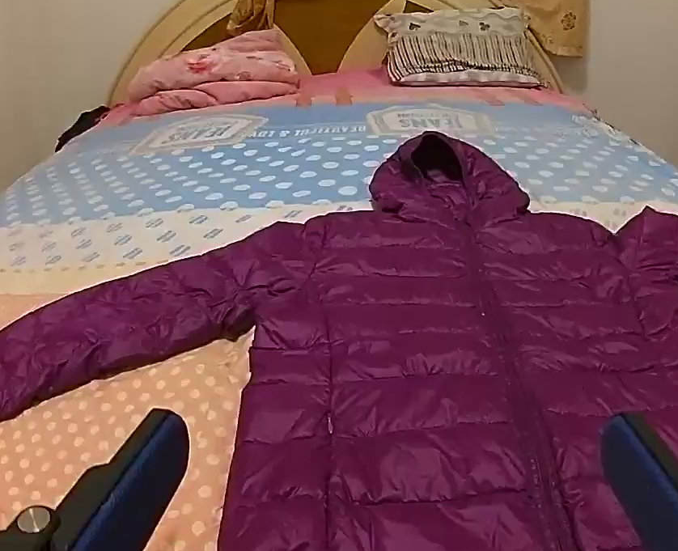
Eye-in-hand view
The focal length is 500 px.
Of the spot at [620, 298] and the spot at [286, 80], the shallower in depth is the spot at [620, 298].
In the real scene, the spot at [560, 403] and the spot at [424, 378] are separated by 107 mm, point to point.
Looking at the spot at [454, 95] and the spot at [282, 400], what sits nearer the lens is the spot at [282, 400].
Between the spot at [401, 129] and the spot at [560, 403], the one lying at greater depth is the spot at [401, 129].
